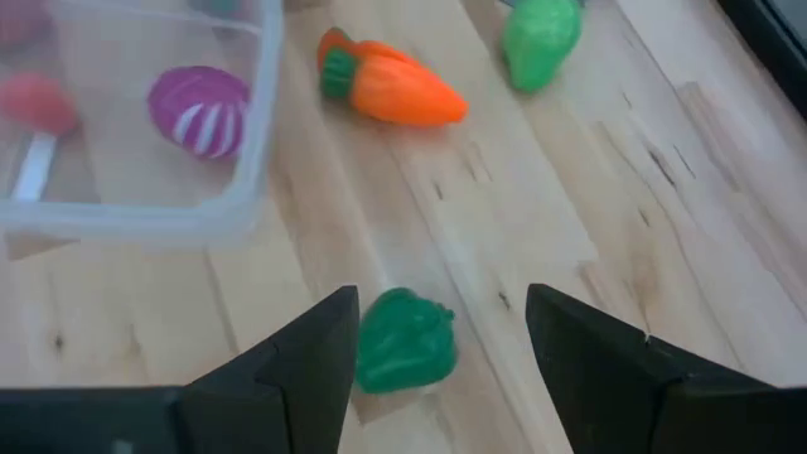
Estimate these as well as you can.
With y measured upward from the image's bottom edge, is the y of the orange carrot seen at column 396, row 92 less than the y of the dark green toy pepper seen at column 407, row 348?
no
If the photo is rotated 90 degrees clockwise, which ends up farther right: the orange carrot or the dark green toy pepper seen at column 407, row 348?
the orange carrot
